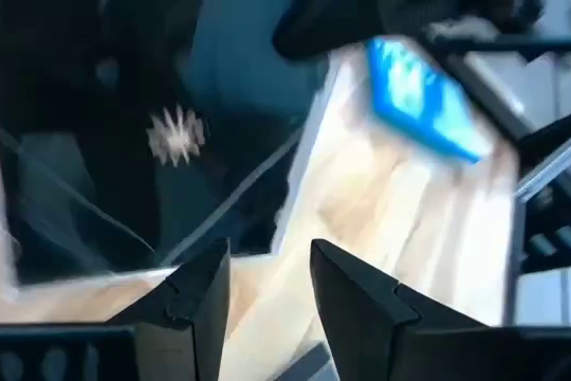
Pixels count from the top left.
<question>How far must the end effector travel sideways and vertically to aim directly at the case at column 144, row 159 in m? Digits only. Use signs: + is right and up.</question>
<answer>-0.049, 0.022</answer>
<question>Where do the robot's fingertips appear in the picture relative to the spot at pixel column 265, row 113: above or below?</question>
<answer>below</answer>
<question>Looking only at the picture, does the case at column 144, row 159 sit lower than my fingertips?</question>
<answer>no</answer>
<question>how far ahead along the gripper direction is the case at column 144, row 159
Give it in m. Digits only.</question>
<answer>0.036</answer>
